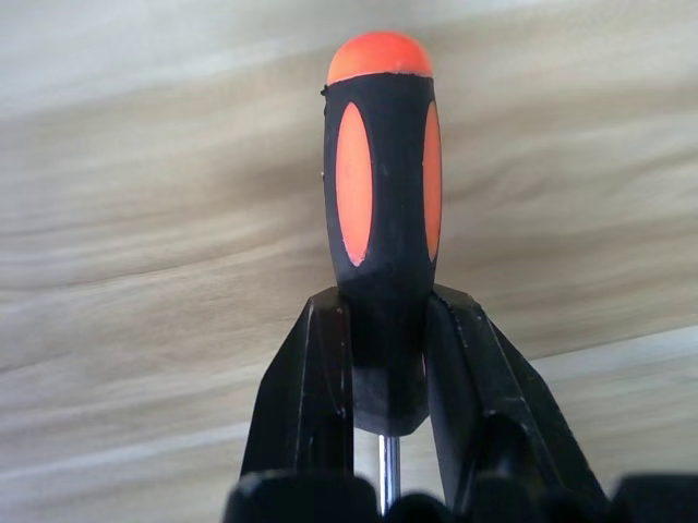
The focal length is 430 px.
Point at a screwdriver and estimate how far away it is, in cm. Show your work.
Pixel: (385, 229)
Endpoints: (335, 272), (433, 271)
Span in the image = √((433 − 335)² + (272 − 271)²) = 98 px
Actual span ≈ 2.0 cm
Distance from the camera = focal length × actual span ÷ span in the image = 430 × 2.0 ÷ 98 = 8.8 cm
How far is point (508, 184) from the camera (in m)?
0.16
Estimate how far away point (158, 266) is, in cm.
15.4
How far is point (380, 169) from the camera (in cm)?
8.1
